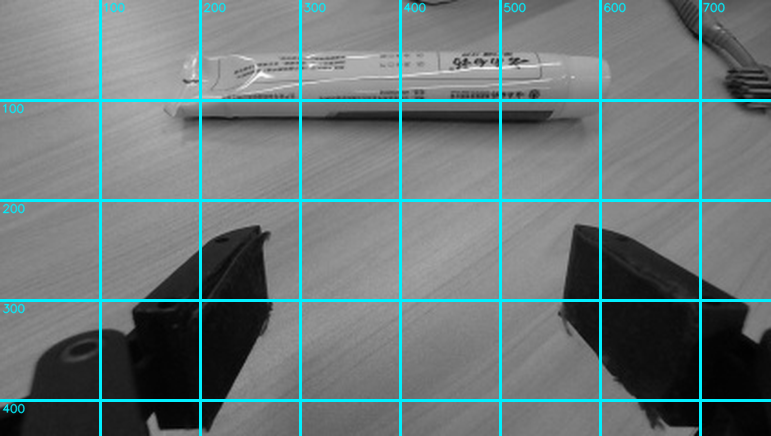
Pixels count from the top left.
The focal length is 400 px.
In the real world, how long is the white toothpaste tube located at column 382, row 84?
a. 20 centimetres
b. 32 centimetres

a

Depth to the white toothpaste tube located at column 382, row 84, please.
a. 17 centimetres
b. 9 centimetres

a

